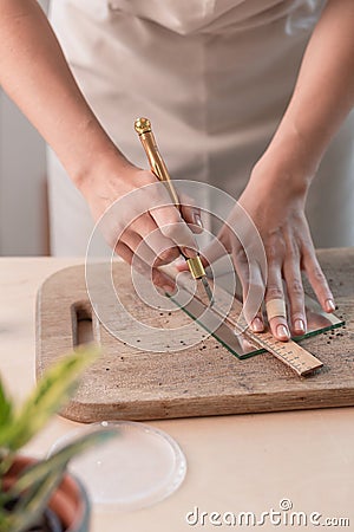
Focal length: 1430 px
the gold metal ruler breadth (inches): 1.3
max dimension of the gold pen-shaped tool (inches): 6.3
